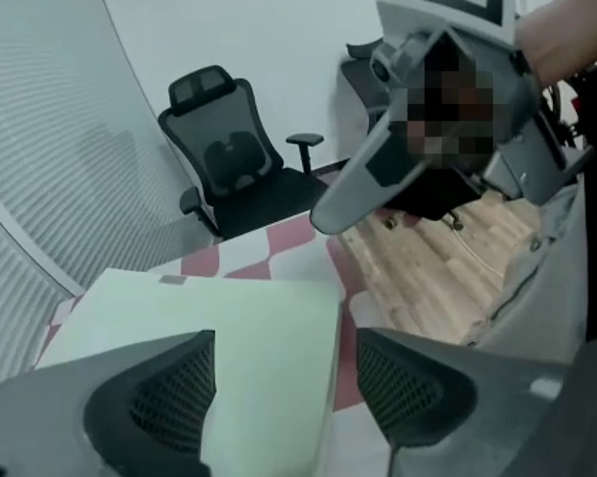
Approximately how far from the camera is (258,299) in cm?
16.0

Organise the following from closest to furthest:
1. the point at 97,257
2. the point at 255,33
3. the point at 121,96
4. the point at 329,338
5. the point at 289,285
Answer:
the point at 329,338, the point at 289,285, the point at 97,257, the point at 121,96, the point at 255,33

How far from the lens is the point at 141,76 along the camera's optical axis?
0.88 meters

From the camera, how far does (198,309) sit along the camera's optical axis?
16.3 cm

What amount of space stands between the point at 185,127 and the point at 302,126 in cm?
87.7

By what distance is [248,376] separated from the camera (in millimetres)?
122

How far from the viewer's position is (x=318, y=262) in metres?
0.25

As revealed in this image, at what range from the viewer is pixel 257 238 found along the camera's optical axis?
0.30 meters

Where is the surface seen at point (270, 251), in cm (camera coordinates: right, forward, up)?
(-3.7, 27.7, -1.7)

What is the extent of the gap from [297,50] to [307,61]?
4.11 inches

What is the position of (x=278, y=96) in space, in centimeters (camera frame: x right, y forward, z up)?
(-13.0, 129.4, 97.8)

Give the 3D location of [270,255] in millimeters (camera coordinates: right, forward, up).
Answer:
(-36, 271, -22)

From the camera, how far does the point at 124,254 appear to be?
2.007 feet

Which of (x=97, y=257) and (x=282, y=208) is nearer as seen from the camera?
(x=97, y=257)

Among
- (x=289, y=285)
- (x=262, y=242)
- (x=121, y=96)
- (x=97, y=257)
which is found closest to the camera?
(x=289, y=285)

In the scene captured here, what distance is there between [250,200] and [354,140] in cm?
118.7

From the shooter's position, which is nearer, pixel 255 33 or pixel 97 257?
pixel 97 257

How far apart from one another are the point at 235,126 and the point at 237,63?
490 millimetres

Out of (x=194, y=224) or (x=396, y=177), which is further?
(x=194, y=224)

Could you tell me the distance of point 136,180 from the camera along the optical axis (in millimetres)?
772

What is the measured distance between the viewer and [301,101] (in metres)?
1.37

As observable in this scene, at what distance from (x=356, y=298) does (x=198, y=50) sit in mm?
1522

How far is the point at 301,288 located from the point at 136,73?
153.7cm
